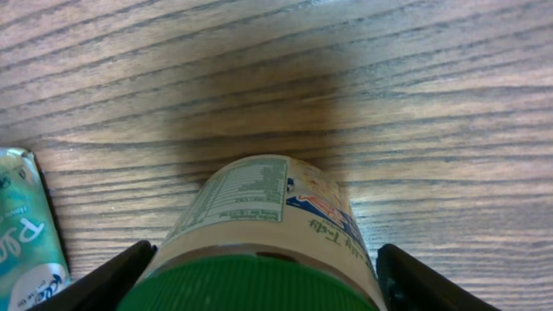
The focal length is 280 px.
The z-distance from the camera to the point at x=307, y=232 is 6.5 cm.
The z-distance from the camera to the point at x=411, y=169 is 11.1 cm.
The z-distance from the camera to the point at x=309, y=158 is 11.2 cm.
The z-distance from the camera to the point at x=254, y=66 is 10.2 cm.
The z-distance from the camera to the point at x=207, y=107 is 10.8 cm.
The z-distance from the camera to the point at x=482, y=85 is 9.9 cm.
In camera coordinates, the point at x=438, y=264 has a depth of 12.5 cm.
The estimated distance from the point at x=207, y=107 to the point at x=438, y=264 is 12.2 cm.
